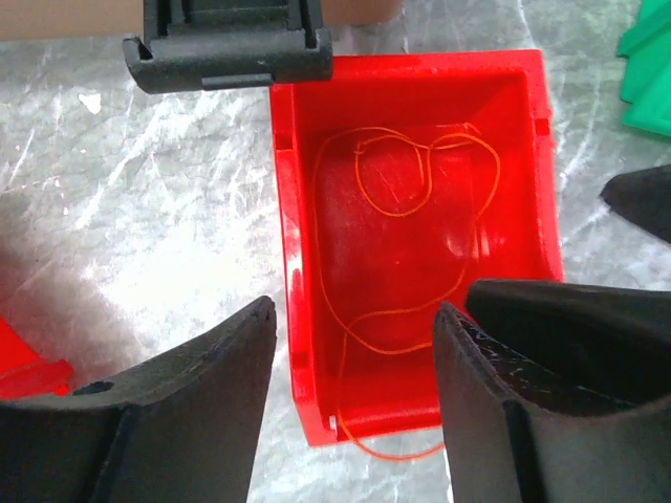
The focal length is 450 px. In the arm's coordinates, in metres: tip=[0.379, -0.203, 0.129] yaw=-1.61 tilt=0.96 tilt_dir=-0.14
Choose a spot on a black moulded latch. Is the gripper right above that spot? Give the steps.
Black moulded latch: at (218, 44)
Spot straight below the gripper: (334, 296)
Offset right in the picture ~ -0.039 m
Offset up in the picture ~ 0.066 m
Picture right, in the arm's axes = (cos(yaw), sin(yaw)) = (cos(-1.61), sin(-1.61)) = (-0.039, -0.999)
Picture up, in the arm's axes = (-sin(yaw), cos(yaw)) = (0.999, -0.039)
Move = offset right * picture right + offset up * picture up = -0.039 * (-0.039, -0.999) + 0.066 * (0.999, -0.039) = (0.067, 0.036) m
Target = tip + move = (0.379, -0.203) + (0.067, 0.036) = (0.446, -0.167) m
Distance to move = sqrt(0.067**2 + 0.036**2) = 0.076 m
Lined up (within 0.02 m)? 0.076 >= 0.02, so no
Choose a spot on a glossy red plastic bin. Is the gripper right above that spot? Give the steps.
Glossy red plastic bin: at (412, 220)
Spot straight below the gripper: (334, 296)
Offset right in the picture ~ 0.044 m
Offset up in the picture ~ 0.045 m
Picture right, in the arm's axes = (cos(yaw), sin(yaw)) = (cos(-1.61), sin(-1.61)) = (-0.039, -0.999)
Picture up, in the arm's axes = (-sin(yaw), cos(yaw)) = (0.999, -0.039)
Move = offset right * picture right + offset up * picture up = 0.044 * (-0.039, -0.999) + 0.045 * (0.999, -0.039) = (0.043, -0.046) m
Target = tip + move = (0.379, -0.203) + (0.043, -0.046) = (0.422, -0.249) m
Distance to move = sqrt(0.043**2 + (-0.046)**2) = 0.063 m
Lined up (within 0.02 m)? 0.063 >= 0.02, so no
